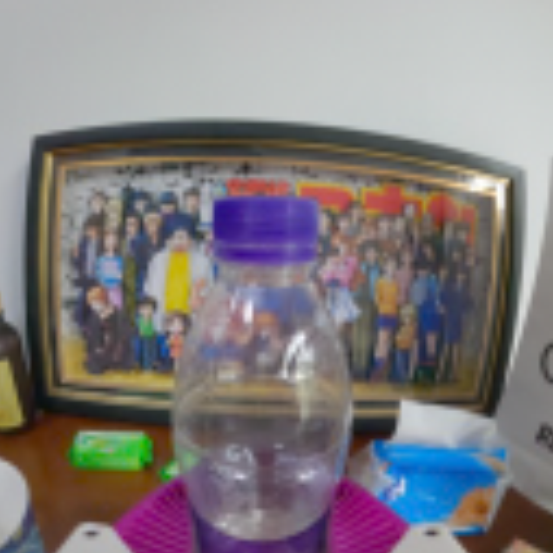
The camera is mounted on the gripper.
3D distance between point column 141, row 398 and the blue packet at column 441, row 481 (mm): 330
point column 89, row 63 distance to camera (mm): 408
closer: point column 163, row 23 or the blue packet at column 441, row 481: blue packet at column 441, row 481
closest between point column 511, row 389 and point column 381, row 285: point column 511, row 389
